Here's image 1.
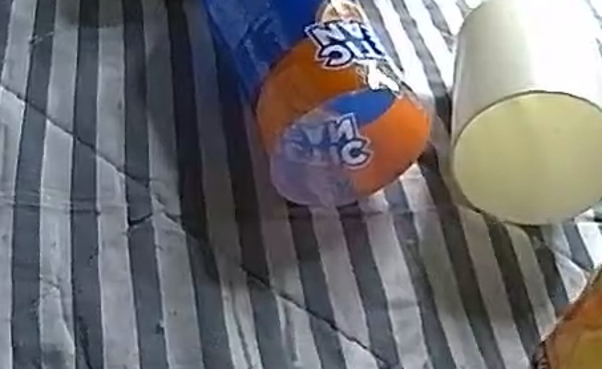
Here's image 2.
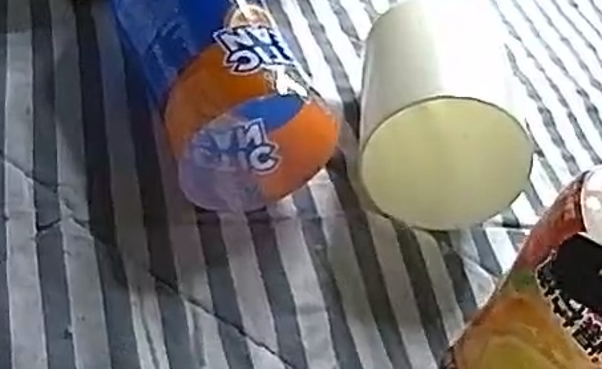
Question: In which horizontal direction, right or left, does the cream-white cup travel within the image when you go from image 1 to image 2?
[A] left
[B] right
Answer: A

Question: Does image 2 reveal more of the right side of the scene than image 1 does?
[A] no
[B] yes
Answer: B

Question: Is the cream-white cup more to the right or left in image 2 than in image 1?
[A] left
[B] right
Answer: A

